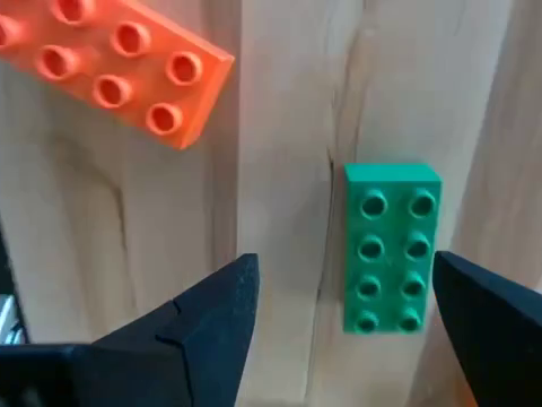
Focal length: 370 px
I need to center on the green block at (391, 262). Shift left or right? right
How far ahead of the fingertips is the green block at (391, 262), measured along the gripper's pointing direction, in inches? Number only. 0.9
